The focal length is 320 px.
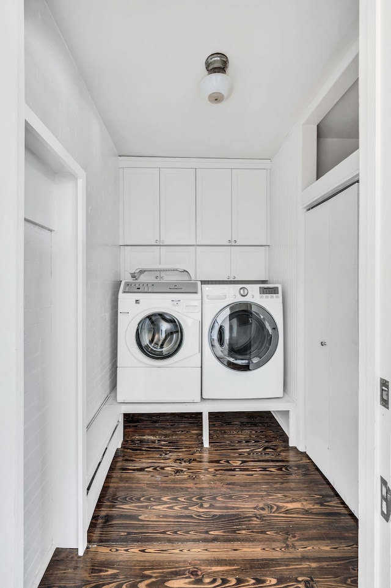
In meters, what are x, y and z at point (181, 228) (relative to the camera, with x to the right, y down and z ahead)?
(-0.13, -0.63, 3.08)

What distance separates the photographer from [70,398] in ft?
4.83

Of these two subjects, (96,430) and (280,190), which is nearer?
(96,430)

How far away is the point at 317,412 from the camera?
2127mm

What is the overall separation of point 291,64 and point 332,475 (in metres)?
2.37

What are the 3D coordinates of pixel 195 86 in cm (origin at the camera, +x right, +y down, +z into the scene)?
(0, -125, 193)

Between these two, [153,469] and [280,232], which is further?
[280,232]

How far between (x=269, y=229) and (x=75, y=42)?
6.92 feet

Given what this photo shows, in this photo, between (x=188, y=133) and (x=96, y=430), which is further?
(x=188, y=133)

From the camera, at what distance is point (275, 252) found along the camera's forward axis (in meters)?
2.98

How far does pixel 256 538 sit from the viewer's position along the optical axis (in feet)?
5.13

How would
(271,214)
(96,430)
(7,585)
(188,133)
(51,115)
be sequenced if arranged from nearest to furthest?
1. (7,585)
2. (51,115)
3. (96,430)
4. (188,133)
5. (271,214)

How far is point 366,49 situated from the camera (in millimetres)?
786

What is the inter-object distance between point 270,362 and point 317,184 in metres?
1.36

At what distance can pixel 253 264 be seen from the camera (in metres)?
3.19

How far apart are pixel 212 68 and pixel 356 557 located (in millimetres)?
2513

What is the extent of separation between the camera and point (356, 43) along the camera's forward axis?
1.57 meters

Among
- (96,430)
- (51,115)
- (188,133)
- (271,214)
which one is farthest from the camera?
(271,214)

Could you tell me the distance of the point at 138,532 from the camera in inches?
62.8

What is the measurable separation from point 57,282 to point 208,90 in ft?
4.42

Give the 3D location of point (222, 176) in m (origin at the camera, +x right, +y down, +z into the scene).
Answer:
(0.26, -1.13, 3.08)

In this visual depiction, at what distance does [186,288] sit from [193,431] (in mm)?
1226

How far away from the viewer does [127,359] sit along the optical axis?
2.52 metres
